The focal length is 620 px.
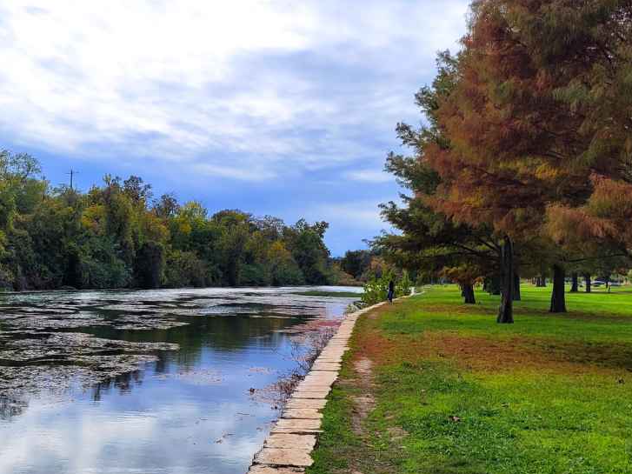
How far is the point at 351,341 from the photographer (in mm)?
14516

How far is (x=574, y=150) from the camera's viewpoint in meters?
11.0

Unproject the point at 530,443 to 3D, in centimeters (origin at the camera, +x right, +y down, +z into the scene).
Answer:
(186, 181, 572)

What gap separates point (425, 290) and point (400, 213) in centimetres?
4063

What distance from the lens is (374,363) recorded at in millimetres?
11086

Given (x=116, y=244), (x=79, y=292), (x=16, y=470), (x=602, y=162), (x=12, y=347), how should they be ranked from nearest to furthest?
(x=16, y=470)
(x=602, y=162)
(x=12, y=347)
(x=79, y=292)
(x=116, y=244)

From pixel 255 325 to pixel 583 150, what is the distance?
12.8m

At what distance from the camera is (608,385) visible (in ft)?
29.6

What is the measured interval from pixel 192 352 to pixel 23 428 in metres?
6.76

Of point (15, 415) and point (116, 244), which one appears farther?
point (116, 244)

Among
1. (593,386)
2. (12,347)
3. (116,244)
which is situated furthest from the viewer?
(116,244)

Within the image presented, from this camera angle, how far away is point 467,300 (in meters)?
31.4

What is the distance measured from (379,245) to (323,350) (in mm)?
9818

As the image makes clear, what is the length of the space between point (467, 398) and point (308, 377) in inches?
104

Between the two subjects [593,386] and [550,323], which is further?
[550,323]

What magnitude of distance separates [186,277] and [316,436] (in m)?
71.8

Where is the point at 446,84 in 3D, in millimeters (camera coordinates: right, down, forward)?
(3929, -4660, 19661)

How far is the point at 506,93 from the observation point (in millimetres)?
10479

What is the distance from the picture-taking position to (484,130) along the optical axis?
11.3m

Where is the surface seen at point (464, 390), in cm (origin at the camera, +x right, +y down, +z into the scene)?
(188, 198, 828)

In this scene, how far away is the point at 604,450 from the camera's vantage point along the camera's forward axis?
5.55m

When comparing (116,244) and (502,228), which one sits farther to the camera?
(116,244)

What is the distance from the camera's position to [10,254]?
47.1 m
